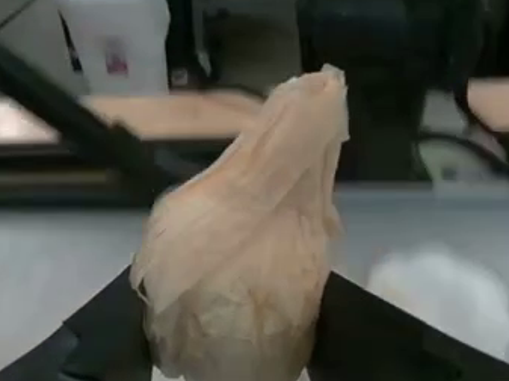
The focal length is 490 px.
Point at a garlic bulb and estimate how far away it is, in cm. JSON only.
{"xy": [230, 268], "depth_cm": 8.3}
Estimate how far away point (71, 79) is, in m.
2.297
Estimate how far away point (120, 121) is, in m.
0.308
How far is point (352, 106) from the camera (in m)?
0.273
